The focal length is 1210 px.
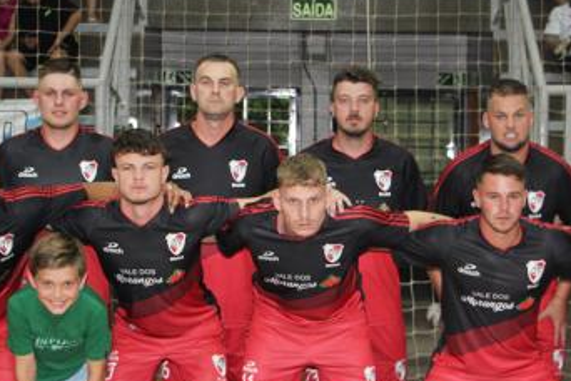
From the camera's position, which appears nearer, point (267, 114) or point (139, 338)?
point (139, 338)

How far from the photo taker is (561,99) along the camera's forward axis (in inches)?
433

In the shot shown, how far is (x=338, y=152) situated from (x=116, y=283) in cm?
125

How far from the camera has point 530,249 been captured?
4659 millimetres

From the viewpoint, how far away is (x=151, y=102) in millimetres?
12521

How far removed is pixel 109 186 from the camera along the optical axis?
499cm

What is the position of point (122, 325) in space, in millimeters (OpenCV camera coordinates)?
(-666, 550, 4951)

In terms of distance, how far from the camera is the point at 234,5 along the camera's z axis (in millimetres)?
11860

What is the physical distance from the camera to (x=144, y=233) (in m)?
4.86

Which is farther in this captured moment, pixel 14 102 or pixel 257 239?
pixel 14 102

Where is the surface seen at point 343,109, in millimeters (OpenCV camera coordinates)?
(255, -357, 5377)

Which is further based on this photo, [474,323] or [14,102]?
[14,102]

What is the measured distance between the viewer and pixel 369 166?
5499 mm

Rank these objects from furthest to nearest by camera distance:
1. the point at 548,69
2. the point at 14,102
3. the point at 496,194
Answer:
the point at 548,69, the point at 14,102, the point at 496,194

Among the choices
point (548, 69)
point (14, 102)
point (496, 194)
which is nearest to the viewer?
point (496, 194)

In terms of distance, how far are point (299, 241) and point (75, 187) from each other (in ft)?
3.11

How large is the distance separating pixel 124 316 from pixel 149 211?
0.46m

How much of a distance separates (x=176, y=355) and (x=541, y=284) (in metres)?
1.48

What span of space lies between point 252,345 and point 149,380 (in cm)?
45

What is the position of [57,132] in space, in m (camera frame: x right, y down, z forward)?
(-1.00, -0.25, 5.35)

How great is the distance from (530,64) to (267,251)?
5.83m

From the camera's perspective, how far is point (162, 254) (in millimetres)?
4838

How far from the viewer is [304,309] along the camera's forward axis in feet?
16.0
